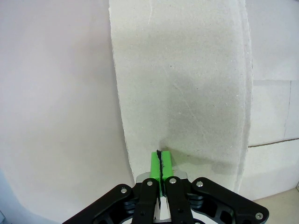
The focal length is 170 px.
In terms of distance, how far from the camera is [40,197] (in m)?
0.295

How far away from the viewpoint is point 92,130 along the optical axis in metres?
0.226

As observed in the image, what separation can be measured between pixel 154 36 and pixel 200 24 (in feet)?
0.128

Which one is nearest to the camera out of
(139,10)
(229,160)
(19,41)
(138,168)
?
(139,10)

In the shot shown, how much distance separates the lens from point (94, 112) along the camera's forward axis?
21.7 centimetres

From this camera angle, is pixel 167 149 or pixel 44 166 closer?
pixel 167 149

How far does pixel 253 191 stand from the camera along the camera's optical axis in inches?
9.23

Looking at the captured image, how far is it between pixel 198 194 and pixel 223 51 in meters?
0.109

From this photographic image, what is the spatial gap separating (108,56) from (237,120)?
15.9 centimetres

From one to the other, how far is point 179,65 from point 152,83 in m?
0.028

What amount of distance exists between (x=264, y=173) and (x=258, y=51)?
7.62 inches

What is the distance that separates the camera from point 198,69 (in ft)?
0.431

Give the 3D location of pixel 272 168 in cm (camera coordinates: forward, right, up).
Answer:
(21.9, 21.0, -9.2)

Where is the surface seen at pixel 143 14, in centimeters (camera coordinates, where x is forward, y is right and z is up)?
(12.6, -0.4, 8.4)

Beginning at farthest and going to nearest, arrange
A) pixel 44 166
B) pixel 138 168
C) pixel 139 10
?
pixel 44 166
pixel 138 168
pixel 139 10

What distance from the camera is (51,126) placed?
232mm

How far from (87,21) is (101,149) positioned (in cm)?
17.6

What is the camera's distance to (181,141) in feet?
0.499

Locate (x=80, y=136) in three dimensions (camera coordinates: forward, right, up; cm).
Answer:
(23.1, -9.9, -3.4)

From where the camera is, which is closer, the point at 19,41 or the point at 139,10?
the point at 139,10

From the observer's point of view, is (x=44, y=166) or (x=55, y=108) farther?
(x=44, y=166)

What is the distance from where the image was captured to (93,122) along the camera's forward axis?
22.2 cm

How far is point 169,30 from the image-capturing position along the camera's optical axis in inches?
4.98
